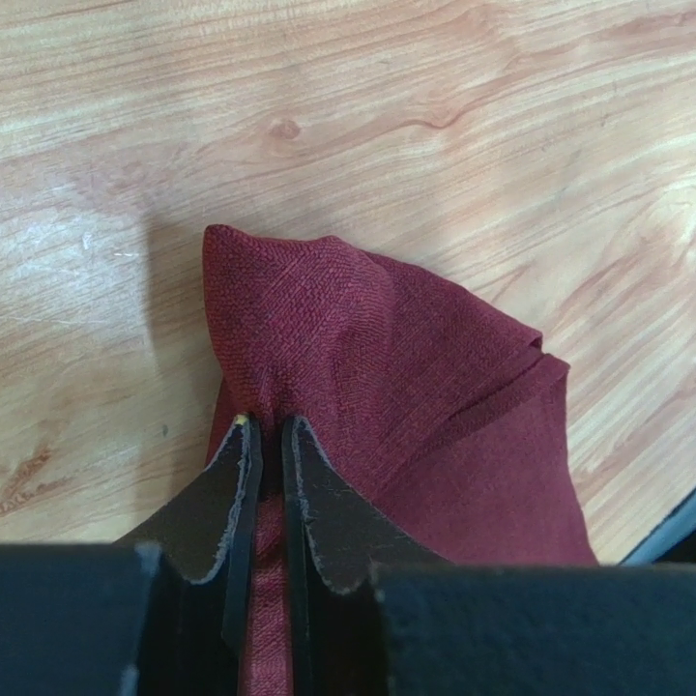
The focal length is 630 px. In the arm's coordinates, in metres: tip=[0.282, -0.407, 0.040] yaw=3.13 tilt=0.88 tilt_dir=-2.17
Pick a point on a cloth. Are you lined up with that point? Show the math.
Cloth: pixel (359, 346)
Going straight down, the gripper lands at: (214, 406)
Offset right in the picture ~ 0.041 m
Offset up in the picture ~ 0.014 m
Picture right, in the arm's axes = (cos(yaw), sin(yaw)) = (cos(3.13), sin(3.13)) = (-1.000, 0.012)
Picture up, in the arm's axes = (-sin(yaw), cos(yaw)) = (-0.012, -1.000)
Move = offset right * picture right + offset up * picture up = 0.041 * (-1.000, 0.012) + 0.014 * (-0.012, -1.000) = (-0.041, -0.014) m
Goal = tip + move = (0.282, -0.407) + (-0.041, -0.014) = (0.241, -0.421) m
Length of the move = sqrt((-0.041)**2 + (-0.014)**2) = 0.043 m
Lined up (within 0.02 m)? 0.043 >= 0.02, so no
